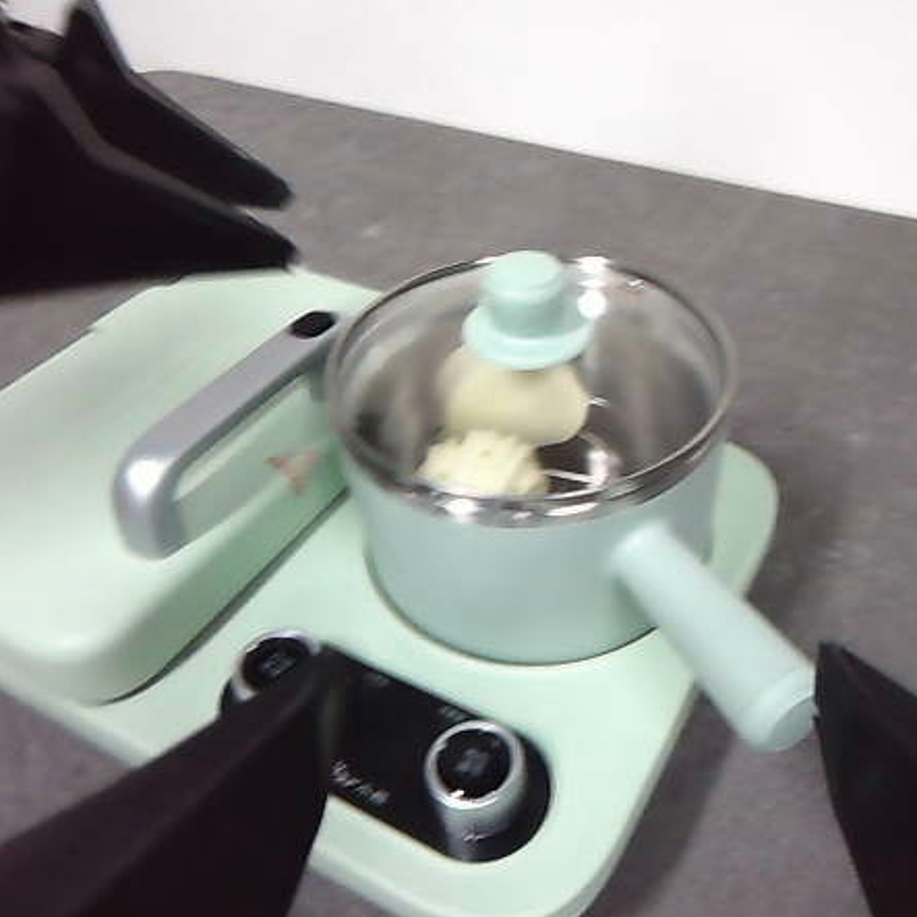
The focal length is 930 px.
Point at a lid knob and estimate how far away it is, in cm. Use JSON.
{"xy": [526, 323], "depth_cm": 33.3}
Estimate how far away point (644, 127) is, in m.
0.800
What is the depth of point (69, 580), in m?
0.356
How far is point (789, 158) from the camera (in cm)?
75.9
